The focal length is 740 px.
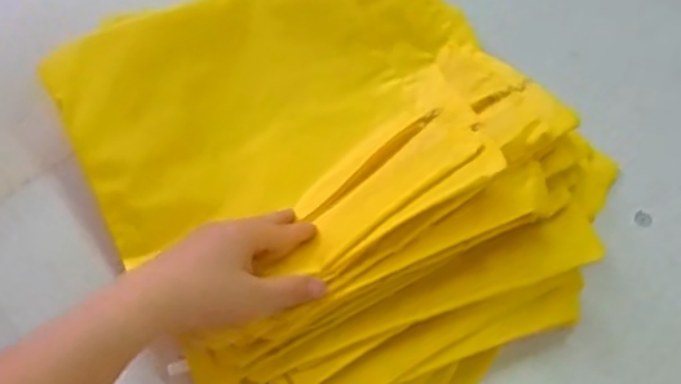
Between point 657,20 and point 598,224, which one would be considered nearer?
point 598,224

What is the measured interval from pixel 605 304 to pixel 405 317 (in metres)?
0.166

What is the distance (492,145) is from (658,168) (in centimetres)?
19.5

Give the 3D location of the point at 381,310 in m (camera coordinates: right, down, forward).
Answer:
(0.028, 0.081, 0.502)

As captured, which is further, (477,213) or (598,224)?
(598,224)

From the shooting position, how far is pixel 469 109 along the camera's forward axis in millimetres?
551

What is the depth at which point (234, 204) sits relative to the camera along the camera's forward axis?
0.581m

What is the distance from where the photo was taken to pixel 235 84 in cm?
61.1

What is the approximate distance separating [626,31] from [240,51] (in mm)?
354

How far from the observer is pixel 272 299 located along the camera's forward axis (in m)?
0.451

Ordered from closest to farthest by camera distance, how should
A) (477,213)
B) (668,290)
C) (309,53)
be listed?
(477,213), (668,290), (309,53)

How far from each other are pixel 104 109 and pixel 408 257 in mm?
263

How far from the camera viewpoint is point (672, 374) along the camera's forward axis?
526 millimetres

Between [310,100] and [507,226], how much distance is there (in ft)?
0.676

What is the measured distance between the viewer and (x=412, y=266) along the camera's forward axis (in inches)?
19.79

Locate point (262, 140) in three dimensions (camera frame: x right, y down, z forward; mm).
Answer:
(-63, -42, 604)

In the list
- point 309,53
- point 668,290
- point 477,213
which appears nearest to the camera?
point 477,213

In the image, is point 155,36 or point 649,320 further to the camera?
point 155,36

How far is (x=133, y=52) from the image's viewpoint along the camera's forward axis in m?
0.592

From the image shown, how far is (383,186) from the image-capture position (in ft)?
1.702

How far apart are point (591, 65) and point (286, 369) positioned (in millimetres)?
398

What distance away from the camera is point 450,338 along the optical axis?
1.678 feet

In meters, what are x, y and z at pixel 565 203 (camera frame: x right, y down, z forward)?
(0.165, 0.009, 0.535)
